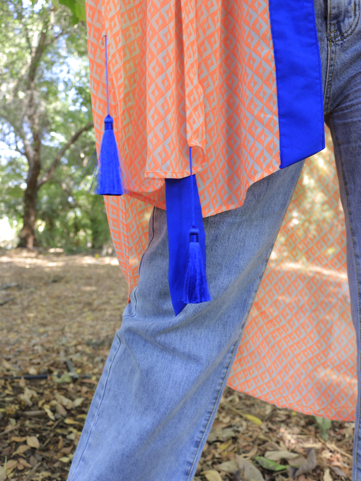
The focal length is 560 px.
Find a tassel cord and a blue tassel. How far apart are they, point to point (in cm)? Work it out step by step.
Tassel cord: pixel (192, 189), depth ≈ 97.8 cm
Blue tassel: pixel (109, 163), depth ≈ 95.4 cm
Offset in the image plane ≈ 14.9 cm
Depth offset = 97.8 - 95.4 = 2.4 cm
Distance = √(offset in the image plane² + depth offset²) = √(14.9² + 2.4²) = 15.1 cm
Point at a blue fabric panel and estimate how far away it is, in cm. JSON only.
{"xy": [181, 231], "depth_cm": 99.5}
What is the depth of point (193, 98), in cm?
96.2
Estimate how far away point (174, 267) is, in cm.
100.4
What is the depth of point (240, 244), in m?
1.091
